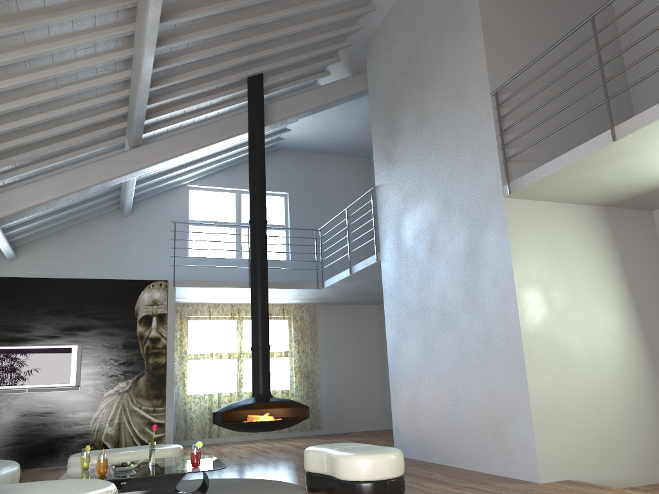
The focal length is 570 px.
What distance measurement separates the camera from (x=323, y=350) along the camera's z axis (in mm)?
11285

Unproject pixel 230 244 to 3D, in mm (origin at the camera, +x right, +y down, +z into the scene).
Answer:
(-1960, -44, 11252)

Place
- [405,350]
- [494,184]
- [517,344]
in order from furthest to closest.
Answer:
1. [405,350]
2. [494,184]
3. [517,344]

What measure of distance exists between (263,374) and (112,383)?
274 centimetres

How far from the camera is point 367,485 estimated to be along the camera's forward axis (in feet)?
14.0

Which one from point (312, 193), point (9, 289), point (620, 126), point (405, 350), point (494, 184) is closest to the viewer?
point (620, 126)

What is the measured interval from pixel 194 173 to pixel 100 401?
4485mm

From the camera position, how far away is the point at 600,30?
4344 mm

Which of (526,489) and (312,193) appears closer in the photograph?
(526,489)

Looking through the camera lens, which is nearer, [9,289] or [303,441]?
[9,289]

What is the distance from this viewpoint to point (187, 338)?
607 inches

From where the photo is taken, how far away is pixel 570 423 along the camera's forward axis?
16.3ft

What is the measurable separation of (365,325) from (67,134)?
22.6 feet

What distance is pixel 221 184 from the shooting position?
11.4 meters

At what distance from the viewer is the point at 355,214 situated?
1229 cm

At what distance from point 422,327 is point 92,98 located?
455cm

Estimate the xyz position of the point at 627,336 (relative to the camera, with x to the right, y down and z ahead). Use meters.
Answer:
(2.85, 0.86, 5.46)

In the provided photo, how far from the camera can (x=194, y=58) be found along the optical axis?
21.4 feet

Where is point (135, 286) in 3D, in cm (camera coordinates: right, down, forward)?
(-295, 60, 869)

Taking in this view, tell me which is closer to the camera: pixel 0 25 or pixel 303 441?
pixel 0 25

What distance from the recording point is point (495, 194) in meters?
5.44

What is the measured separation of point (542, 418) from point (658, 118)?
2.59 meters

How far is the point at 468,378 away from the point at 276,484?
2123 millimetres
